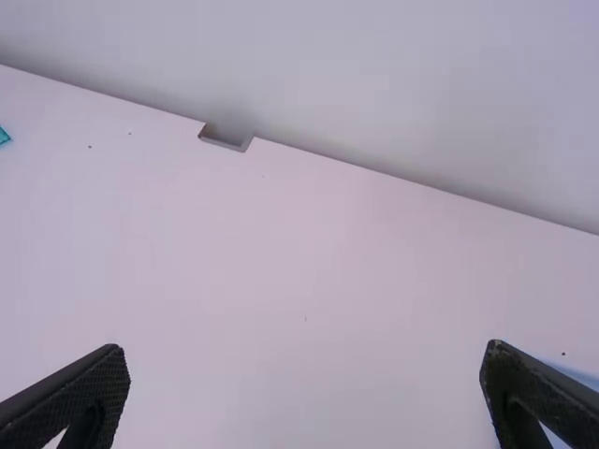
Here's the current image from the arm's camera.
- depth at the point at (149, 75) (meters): 0.47
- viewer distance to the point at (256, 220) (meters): 0.40
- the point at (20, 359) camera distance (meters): 0.30
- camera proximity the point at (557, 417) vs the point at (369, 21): point at (557, 417)
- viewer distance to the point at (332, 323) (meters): 0.34
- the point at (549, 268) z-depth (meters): 0.40
